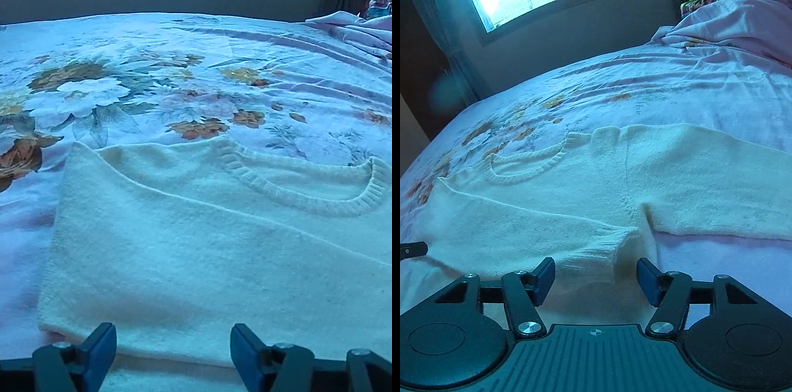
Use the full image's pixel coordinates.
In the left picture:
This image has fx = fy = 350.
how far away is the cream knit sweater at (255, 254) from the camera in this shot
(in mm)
Its depth is about 224 mm.
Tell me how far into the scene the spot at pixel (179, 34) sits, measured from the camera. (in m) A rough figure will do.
Roughly 0.73 m.
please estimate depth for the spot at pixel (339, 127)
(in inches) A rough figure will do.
That's 16 in.
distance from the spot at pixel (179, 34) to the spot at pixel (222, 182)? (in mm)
roughly 568 mm
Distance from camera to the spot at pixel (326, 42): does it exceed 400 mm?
Yes
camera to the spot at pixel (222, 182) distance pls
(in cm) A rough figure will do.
About 29 cm.
